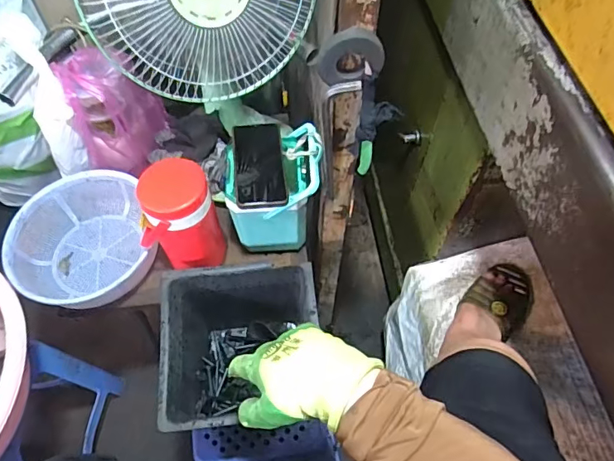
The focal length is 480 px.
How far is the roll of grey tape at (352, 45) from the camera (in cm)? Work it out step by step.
Edge pixels: (311, 65), (383, 46)
Physical size ~ 8.0 cm
Size in the image = sqrt((383 - 311)**2 + (65 - 46)**2) = 74 px
Distance = focal length * physical size / size in the image = 480 * 8.0 / 74 = 51.9 cm
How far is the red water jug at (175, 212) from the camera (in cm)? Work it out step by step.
Edge pixels: (179, 157), (179, 269)
Physical size ~ 18.2 cm
Size in the image = 269 - 157 = 112 px
Distance = focal length * physical size / size in the image = 480 * 18.2 / 112 = 78.0 cm
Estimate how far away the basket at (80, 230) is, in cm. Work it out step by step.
Edge pixels: (1, 246), (157, 246)
Physical size ~ 28.5 cm
Size in the image = 157 - 1 = 156 px
Distance = focal length * physical size / size in the image = 480 * 28.5 / 156 = 87.7 cm
